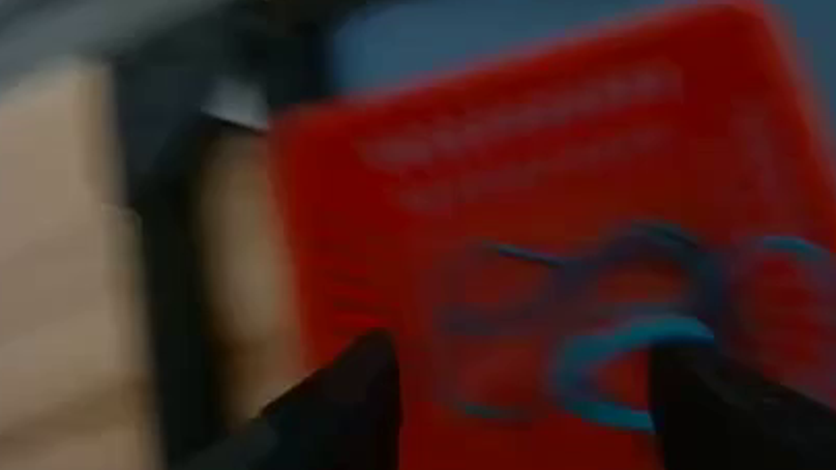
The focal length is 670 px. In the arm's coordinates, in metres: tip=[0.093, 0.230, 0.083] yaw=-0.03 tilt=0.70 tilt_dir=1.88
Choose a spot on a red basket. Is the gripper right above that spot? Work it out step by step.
Red basket: pixel (646, 123)
Going straight down, the gripper lands at: (590, 407)
Error right in the image ≈ 0.021 m
Error up in the image ≈ 0.070 m
Image right, in the arm's axes = (cos(yaw), sin(yaw)) = (cos(-0.03), sin(-0.03)) = (1.000, -0.030)
Image up, in the arm's axes = (-sin(yaw), cos(yaw)) = (0.030, 1.000)
Move = error right · image right + error up · image up = 0.021 · (1.000, -0.030) + 0.070 · (0.030, 1.000) = (0.023, 0.069) m
Target = tip + move = (0.093, 0.230) + (0.023, 0.069) = (0.116, 0.299) m
Distance to move = √(0.023² + 0.069²) = 0.073 m
Lined up (within 0.02 m)? 0.073 ≥ 0.02, so no
